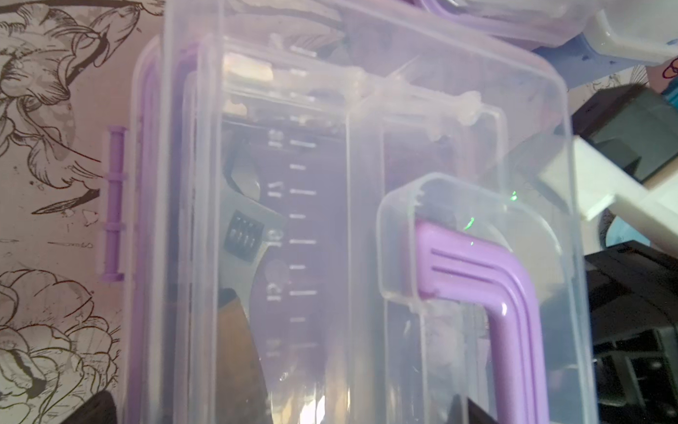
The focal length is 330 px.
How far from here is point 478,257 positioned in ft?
0.352

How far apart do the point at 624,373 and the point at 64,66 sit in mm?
302

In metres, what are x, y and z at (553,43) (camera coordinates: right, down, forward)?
(0.147, -0.110, 0.265)

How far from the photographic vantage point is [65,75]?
0.150 m

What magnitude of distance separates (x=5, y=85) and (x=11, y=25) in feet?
0.097

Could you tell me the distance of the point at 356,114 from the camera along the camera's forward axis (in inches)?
4.28

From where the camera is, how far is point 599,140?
14.7cm

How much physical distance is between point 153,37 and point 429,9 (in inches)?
6.21

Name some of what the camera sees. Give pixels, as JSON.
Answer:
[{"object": "lilac box", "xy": [335, 243]}, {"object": "tools", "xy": [244, 295]}]

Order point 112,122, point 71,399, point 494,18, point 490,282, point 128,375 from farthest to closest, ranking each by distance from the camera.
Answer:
point 494,18
point 112,122
point 71,399
point 490,282
point 128,375

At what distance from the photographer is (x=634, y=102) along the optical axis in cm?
14.5

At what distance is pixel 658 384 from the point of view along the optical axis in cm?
16.7

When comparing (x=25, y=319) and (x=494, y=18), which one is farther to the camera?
(x=494, y=18)

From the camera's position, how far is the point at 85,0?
0.159 metres

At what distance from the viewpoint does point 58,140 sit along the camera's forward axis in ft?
0.473

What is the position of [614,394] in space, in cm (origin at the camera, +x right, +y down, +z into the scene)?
(12.7, 8.1, 17.6)

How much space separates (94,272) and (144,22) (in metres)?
0.134
